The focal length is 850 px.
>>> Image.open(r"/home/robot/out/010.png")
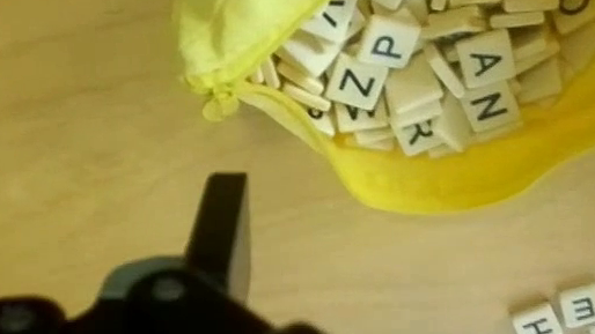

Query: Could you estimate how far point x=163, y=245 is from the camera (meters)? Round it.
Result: 0.37 m
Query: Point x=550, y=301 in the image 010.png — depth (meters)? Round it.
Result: 0.39 m
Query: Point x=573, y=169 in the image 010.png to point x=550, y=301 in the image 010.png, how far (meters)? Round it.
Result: 0.07 m
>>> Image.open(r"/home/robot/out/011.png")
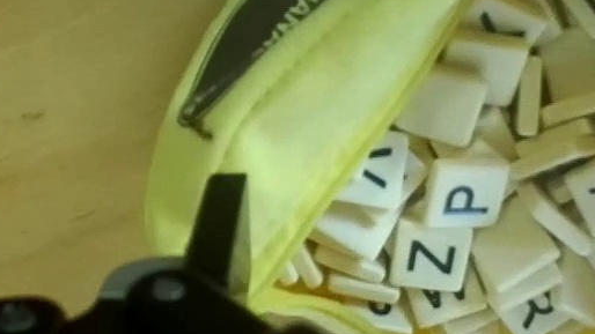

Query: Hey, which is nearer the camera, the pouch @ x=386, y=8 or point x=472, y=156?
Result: The pouch @ x=386, y=8
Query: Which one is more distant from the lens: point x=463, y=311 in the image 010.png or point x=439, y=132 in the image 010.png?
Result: Point x=463, y=311 in the image 010.png
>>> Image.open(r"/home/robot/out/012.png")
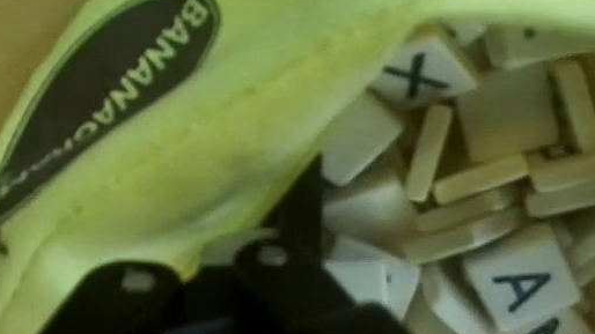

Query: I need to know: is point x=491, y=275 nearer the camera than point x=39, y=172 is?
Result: No
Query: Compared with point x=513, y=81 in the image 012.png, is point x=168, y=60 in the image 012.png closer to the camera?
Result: Yes
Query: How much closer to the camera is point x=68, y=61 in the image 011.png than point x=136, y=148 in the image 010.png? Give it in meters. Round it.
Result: 0.13 m
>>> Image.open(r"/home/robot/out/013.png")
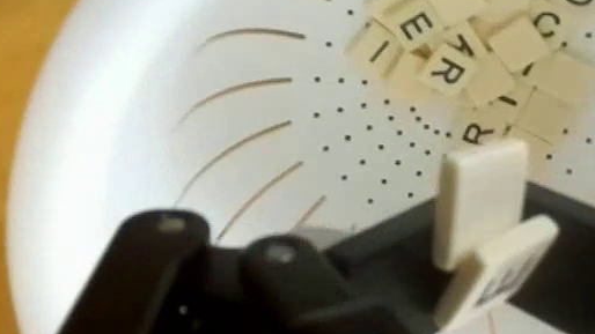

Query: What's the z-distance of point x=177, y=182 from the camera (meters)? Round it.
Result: 0.29 m
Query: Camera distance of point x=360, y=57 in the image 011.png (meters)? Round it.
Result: 0.17 m
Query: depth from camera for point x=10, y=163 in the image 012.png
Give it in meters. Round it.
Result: 0.15 m
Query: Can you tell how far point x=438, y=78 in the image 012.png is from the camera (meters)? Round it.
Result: 0.16 m
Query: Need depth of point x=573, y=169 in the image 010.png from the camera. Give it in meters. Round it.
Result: 0.35 m
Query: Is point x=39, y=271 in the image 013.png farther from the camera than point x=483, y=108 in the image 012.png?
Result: Yes
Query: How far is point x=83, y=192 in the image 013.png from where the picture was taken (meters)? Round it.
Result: 0.22 m
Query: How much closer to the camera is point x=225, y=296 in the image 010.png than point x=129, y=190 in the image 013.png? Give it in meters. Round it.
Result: 0.12 m
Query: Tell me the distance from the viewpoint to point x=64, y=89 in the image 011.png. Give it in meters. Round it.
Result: 0.22 m
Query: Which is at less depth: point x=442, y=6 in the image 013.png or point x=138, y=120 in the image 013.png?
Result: Point x=138, y=120 in the image 013.png
